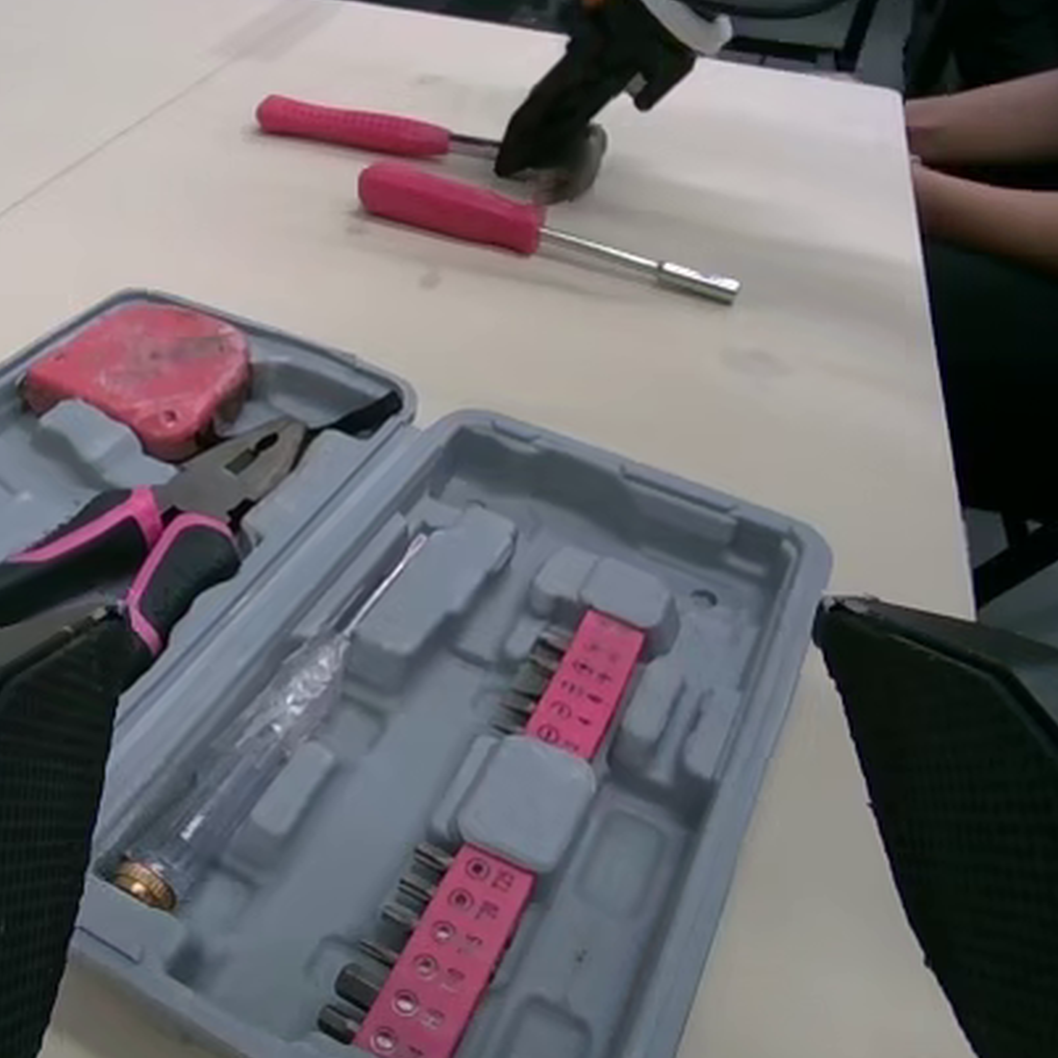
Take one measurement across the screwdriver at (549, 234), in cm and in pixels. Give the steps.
Physical span: about 17.0 cm
Endpoints: (359, 180), (738, 289)
Apparent span = sqrt((738 - 359)^2 + (289 - 180)^2) = 394 px
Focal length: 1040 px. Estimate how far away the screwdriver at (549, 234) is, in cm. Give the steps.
Distance = focal length * physical span / apparent span = 1040 * 17.0 / 394 = 44.9 cm
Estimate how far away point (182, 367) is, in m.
0.321
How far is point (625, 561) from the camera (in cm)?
29.6
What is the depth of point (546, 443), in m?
0.307
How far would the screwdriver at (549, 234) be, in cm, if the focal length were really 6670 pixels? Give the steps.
Distance = focal length * physical span / apparent span = 6670 * 17.0 / 394 = 287.8 cm
